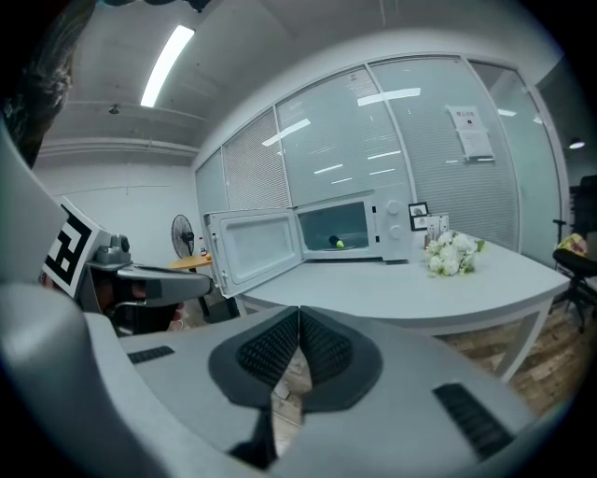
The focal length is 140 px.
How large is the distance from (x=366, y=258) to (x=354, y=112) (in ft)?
4.038

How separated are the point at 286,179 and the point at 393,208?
3.877 ft

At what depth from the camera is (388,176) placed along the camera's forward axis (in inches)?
36.15

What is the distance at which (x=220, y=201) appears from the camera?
2.038 m

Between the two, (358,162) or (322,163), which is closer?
(358,162)

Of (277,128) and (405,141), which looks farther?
(277,128)

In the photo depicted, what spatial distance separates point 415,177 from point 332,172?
2.171ft

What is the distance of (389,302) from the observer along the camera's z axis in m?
0.241

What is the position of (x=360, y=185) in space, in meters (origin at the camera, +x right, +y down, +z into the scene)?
(0.494, -0.419, 1.036)

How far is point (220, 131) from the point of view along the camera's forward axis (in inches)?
71.54

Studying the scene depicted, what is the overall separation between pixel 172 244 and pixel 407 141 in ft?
11.527

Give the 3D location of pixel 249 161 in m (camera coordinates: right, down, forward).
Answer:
(-0.617, -0.964, 1.594)

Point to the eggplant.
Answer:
(338,241)

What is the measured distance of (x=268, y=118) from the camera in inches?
53.20

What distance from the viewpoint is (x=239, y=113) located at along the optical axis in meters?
1.563

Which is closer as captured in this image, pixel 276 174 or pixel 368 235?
pixel 368 235

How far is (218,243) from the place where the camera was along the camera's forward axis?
34.8cm

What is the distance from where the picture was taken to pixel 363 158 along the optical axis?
38.54 inches
